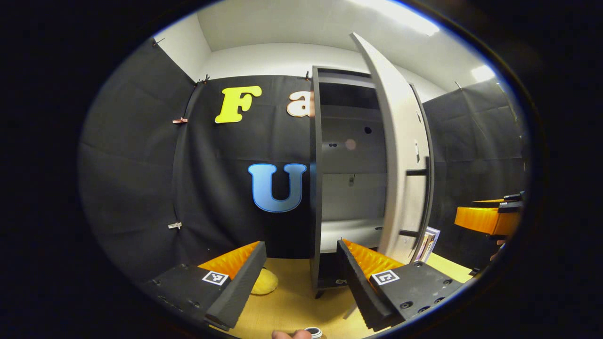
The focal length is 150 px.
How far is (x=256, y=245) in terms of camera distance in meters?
0.13

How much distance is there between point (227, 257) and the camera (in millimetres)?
98

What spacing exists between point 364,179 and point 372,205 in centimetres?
15.5

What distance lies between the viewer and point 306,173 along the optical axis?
82.2 centimetres

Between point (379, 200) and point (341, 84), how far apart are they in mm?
598

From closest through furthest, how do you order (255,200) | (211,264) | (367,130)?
1. (211,264)
2. (367,130)
3. (255,200)

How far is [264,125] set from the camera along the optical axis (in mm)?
831

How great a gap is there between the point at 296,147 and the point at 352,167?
347mm

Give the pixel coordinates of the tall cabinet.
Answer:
(314, 179)

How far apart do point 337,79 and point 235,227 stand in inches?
37.96

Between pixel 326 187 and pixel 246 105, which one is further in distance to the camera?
pixel 246 105

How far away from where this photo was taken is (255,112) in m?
0.83

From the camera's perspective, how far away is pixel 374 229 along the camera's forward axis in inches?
19.32

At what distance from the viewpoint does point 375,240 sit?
1.290ft

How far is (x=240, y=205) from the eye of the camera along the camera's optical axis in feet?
2.58

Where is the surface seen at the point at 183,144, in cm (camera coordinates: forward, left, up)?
(73.1, 73.8, 19.3)

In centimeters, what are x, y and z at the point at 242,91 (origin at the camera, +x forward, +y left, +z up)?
(82.8, 38.4, 60.7)

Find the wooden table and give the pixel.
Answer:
(291, 301)

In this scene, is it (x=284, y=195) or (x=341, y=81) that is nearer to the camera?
(x=341, y=81)
